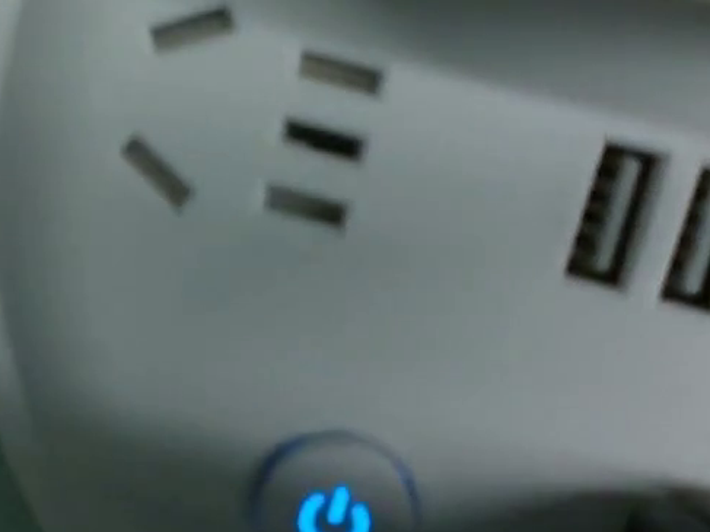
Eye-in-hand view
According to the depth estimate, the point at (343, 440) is 127 mm from the camera.
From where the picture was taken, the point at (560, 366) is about 126 mm away.
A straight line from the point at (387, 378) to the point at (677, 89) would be 37 mm long.
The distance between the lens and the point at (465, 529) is 130 mm.
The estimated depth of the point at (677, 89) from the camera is 122 mm.
